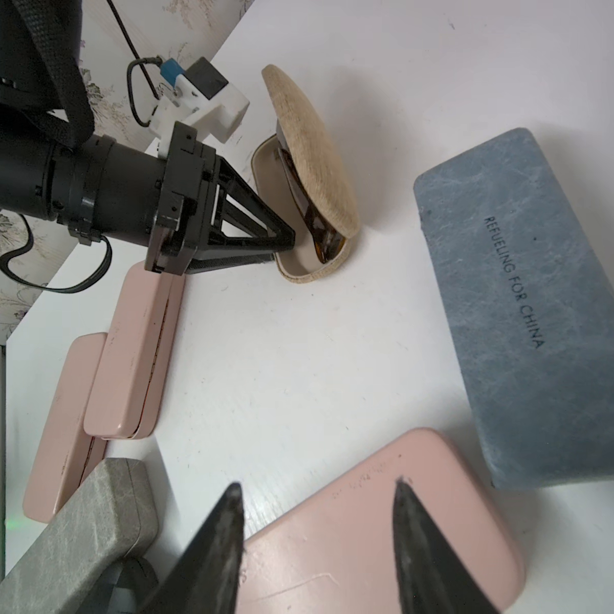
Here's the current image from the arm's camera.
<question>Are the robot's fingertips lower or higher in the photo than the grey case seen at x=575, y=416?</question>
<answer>Lower</answer>
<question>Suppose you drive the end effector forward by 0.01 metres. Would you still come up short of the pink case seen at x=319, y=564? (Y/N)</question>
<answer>Y</answer>
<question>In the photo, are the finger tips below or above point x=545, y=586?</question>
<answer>Above</answer>
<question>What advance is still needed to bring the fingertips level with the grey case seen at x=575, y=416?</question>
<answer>3.8 centimetres</answer>
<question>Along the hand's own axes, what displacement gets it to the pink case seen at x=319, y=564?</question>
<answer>Right 0.5 centimetres, down 8.9 centimetres, forward 3.3 centimetres</answer>
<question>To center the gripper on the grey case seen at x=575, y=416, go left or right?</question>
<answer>Right</answer>
